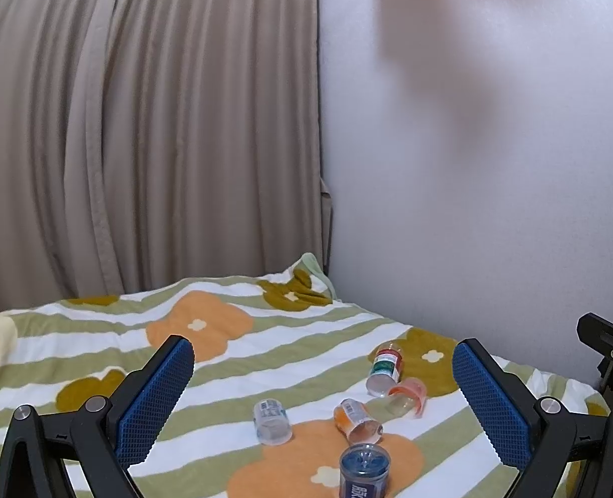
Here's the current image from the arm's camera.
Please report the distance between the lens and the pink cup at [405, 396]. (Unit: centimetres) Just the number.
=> 48.4
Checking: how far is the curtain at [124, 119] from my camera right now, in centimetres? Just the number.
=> 78.8
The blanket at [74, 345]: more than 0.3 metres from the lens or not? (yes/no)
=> Yes.
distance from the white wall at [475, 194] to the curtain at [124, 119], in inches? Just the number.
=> 40.5
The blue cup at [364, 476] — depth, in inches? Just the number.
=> 11.0
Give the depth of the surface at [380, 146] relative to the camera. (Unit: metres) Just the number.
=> 0.890
